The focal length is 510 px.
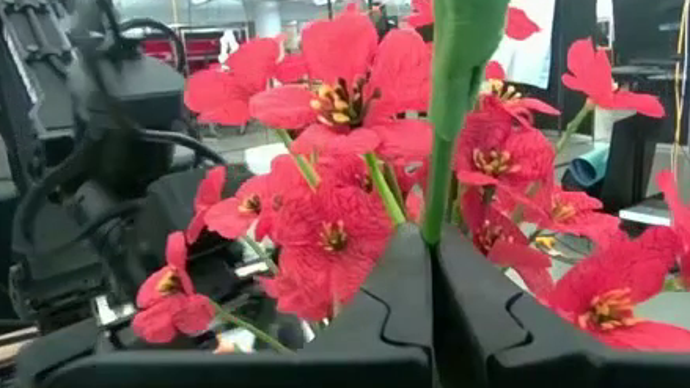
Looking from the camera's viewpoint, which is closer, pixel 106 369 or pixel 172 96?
pixel 106 369

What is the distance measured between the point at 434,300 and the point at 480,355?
2.2cm

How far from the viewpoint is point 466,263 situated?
0.084m

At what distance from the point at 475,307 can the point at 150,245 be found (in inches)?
10.28

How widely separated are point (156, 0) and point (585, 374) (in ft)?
17.640

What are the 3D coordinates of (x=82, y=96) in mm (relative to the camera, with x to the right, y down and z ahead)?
(-150, -56, 297)

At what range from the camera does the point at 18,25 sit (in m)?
0.424

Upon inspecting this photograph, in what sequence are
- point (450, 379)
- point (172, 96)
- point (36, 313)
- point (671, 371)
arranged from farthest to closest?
point (36, 313), point (172, 96), point (450, 379), point (671, 371)

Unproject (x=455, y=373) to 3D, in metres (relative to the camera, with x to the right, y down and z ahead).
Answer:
(0.017, 0.028, 0.081)

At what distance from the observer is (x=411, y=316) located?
0.067 m

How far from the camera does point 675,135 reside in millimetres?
2591

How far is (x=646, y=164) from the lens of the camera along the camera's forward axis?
9.438ft

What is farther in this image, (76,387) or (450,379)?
(450,379)

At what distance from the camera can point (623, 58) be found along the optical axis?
282.0 centimetres

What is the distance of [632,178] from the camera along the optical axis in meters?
2.850

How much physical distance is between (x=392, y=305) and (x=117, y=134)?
10.51 inches

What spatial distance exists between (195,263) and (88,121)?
10.1 cm

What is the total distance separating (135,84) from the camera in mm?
291

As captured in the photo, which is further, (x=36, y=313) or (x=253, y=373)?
(x=36, y=313)

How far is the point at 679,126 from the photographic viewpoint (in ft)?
8.439

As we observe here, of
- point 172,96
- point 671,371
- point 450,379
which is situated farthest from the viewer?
point 172,96

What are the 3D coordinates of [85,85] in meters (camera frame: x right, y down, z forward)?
(-0.147, -0.062, 0.294)

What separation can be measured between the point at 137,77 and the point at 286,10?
5.035 metres
